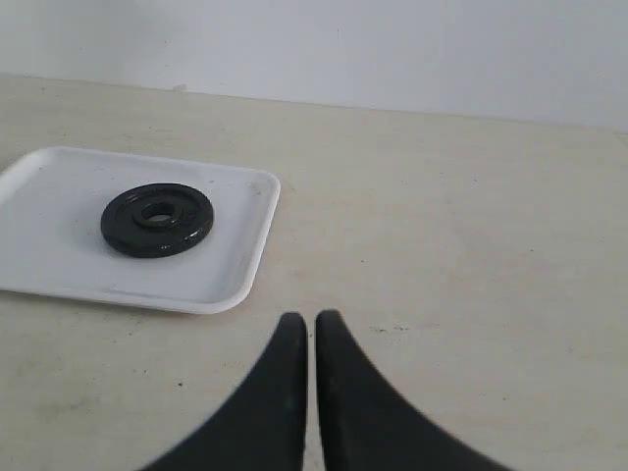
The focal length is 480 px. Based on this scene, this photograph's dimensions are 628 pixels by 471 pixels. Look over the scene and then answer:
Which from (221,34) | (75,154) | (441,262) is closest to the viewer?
(441,262)

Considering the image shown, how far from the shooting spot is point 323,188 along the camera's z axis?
49.2 cm

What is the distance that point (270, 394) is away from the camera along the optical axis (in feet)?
0.26

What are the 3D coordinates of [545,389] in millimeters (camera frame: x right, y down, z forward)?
(149, 111, 313)

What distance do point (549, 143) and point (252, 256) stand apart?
42.7 cm

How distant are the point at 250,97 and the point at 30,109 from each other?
0.27m

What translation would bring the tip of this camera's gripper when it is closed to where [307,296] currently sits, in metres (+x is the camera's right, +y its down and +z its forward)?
(-0.005, 0.028, 0.246)

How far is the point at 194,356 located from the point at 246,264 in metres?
0.09

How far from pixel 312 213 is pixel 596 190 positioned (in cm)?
31.0

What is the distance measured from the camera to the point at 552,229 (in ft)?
1.50

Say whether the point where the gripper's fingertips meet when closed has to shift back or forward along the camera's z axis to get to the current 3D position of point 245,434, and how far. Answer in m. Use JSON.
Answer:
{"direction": "back", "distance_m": 0.053}

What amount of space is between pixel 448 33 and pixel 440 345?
0.41 meters

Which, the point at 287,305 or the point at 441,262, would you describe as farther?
the point at 441,262

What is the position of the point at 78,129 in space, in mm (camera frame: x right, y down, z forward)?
(-271, -100, 564)

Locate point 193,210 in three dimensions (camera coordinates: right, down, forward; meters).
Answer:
(-0.104, -0.004, 0.426)

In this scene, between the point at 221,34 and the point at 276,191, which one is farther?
the point at 221,34

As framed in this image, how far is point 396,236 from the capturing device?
434 mm

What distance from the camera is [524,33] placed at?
1.912ft

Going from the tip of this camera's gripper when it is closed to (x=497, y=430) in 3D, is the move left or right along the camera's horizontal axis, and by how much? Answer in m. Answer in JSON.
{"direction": "right", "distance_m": 0.107}

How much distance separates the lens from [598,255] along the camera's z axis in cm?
43.0

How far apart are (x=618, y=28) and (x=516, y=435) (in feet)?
1.66

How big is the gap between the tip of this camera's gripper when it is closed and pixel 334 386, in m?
0.04

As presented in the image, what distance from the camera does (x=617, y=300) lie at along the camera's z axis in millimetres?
385

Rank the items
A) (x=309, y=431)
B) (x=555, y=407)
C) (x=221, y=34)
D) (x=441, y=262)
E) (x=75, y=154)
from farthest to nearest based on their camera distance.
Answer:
(x=221, y=34) → (x=75, y=154) → (x=441, y=262) → (x=555, y=407) → (x=309, y=431)

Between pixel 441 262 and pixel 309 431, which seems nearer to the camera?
pixel 309 431

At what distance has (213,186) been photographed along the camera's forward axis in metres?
0.48

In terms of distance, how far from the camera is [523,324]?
0.36 meters
